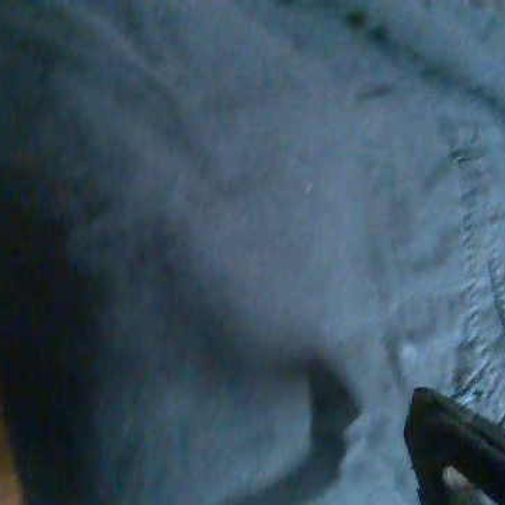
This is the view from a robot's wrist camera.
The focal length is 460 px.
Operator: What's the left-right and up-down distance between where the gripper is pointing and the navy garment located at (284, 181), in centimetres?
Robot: Right: 2.9 cm, up: 3.1 cm
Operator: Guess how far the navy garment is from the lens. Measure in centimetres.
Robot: 13.9 cm
